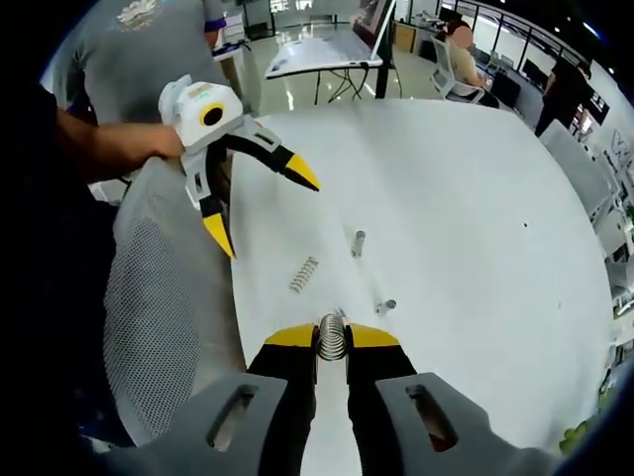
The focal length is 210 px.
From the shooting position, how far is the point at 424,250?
11.85 inches

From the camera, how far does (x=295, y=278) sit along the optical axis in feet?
0.95

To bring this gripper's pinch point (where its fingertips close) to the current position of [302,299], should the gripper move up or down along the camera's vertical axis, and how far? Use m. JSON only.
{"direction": "down", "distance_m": 0.029}

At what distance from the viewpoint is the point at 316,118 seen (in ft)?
1.56

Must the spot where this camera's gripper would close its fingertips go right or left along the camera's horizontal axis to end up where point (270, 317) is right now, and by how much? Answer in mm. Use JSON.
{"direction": "left", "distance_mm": 79}

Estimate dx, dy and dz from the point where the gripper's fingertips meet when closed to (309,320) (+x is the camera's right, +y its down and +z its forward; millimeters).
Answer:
(-26, 54, 136)

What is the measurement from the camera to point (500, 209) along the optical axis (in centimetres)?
33.2

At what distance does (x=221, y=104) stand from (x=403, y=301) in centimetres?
32.3

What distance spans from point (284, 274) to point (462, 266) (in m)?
0.28

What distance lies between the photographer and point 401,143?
420mm

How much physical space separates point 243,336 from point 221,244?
14.3 centimetres

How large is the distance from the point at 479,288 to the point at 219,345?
404 millimetres

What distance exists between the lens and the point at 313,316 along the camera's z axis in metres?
0.26

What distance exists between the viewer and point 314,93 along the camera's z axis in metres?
2.06

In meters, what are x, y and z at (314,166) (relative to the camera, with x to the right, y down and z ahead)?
(-0.022, -0.129, 0.390)

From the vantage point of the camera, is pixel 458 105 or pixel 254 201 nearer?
pixel 254 201

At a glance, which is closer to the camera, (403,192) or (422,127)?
(403,192)

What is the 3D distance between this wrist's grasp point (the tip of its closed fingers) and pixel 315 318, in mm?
147

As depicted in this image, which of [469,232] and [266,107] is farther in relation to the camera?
[266,107]

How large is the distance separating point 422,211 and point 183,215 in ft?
1.26

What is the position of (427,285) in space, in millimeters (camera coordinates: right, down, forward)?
(148, 75, 275)

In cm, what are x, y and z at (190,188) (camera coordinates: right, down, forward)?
(-14.7, -4.8, 19.1)

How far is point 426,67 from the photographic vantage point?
2749mm

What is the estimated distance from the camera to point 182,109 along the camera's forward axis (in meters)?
0.14

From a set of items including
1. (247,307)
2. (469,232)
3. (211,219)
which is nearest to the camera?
(211,219)

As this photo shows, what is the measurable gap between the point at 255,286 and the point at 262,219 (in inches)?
4.40

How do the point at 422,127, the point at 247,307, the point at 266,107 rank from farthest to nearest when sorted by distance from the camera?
the point at 266,107 > the point at 422,127 > the point at 247,307
